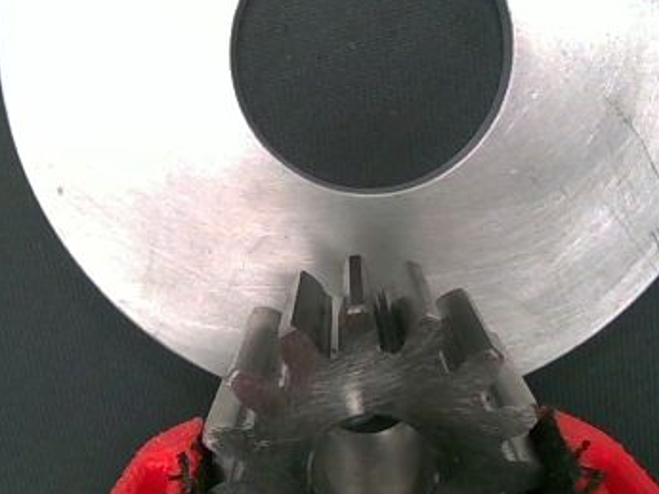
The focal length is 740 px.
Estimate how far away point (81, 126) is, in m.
0.13
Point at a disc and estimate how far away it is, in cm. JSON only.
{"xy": [587, 182], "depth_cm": 13.4}
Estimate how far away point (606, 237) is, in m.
0.14
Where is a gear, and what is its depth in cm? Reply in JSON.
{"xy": [365, 433], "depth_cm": 9.9}
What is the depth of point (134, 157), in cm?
13.4
